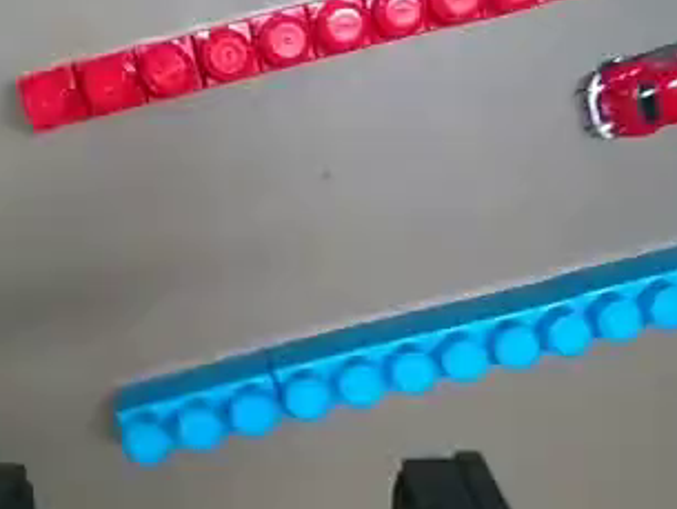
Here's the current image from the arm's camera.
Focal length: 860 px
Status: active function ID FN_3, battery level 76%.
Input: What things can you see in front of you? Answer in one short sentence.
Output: I can see a red studded bar, a blue studded bar, a red toy car and black gripper tips on a grey surface.
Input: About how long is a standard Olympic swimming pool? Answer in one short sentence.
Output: An Olympic swimming pool is 50 metres long.
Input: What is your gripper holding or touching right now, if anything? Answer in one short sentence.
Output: My gripper doesn't appear to be holding or touching anything.
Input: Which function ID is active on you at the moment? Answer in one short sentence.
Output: The active function ID is FN_3.
Input: Of the red bar seen at 309,32 and pixel 498,370, which sits deeper in the scene?
Output: Pixel 498,370
Input: What's the camera depth reading for the longer blue bar seen at 429,358?
Output: 511 mm
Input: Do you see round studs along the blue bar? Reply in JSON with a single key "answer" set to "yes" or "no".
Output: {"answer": "yes"}
Input: What is the depth value of pixel 438,327?
Output: 525 mm
